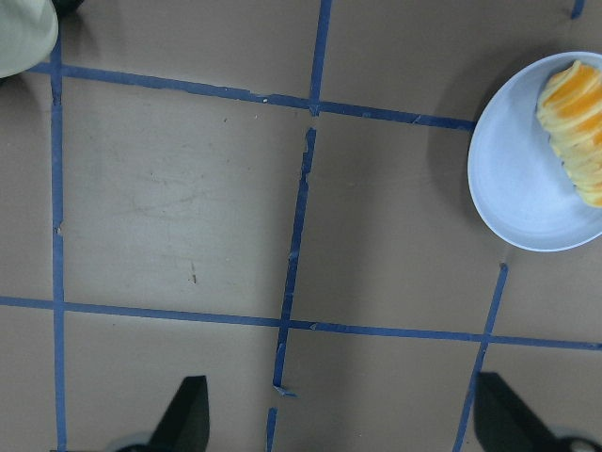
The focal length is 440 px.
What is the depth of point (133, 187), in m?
0.434
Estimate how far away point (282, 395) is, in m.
0.518
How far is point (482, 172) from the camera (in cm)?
45.1
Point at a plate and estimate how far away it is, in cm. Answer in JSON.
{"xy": [518, 197], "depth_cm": 46.7}
